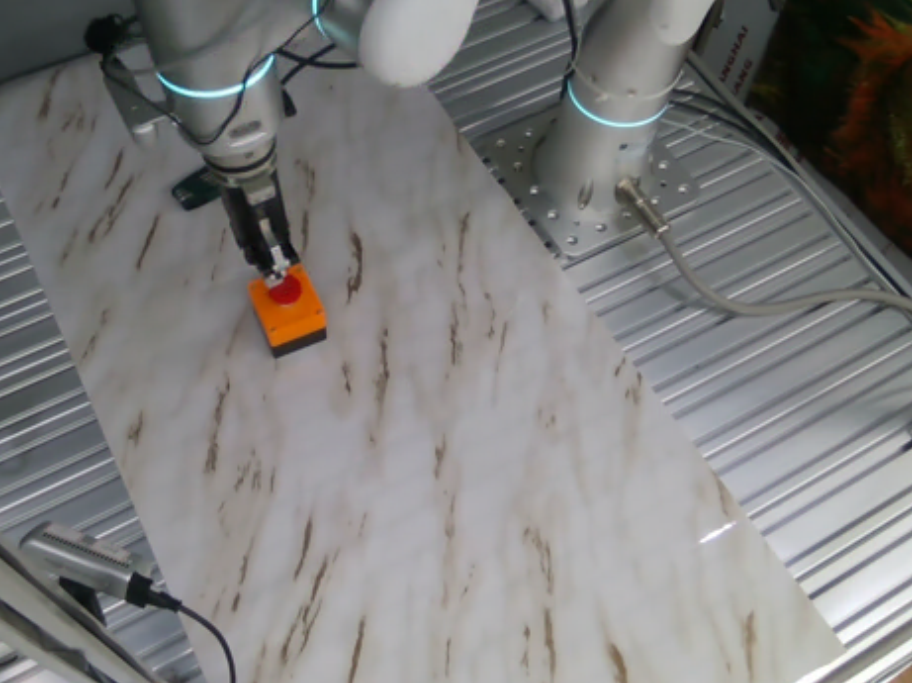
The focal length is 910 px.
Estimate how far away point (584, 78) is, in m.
1.066
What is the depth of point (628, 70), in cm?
101.6
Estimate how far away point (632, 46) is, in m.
0.989
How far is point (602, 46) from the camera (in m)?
1.015
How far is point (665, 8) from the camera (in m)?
0.921
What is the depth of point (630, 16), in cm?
96.3
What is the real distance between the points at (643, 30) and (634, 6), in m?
0.029
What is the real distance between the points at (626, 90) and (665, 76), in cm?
4.5
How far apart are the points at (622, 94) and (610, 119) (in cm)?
4.4
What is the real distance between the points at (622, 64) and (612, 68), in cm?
1.4
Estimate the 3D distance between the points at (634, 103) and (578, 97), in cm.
6.9
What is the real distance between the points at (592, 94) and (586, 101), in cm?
1.7
